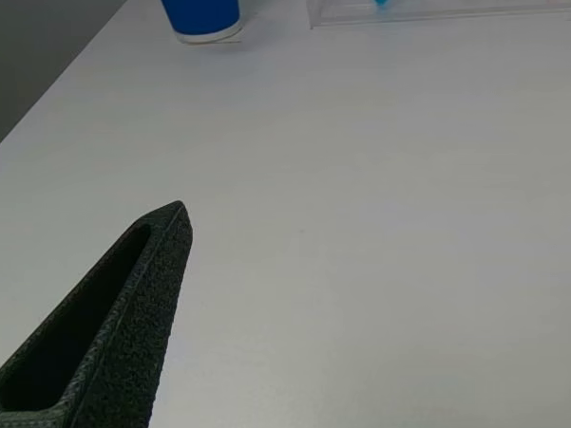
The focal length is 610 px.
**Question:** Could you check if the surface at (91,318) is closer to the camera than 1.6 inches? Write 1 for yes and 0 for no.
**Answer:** 0

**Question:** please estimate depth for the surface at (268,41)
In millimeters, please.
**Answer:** 527 millimeters

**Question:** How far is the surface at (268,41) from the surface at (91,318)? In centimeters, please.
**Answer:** 46.0 centimeters

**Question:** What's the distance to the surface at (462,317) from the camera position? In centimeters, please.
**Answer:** 26.0 centimeters

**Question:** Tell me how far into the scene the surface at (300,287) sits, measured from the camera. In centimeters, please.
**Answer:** 29.5 centimeters

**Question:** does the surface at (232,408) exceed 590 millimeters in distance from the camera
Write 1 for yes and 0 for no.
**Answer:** 0

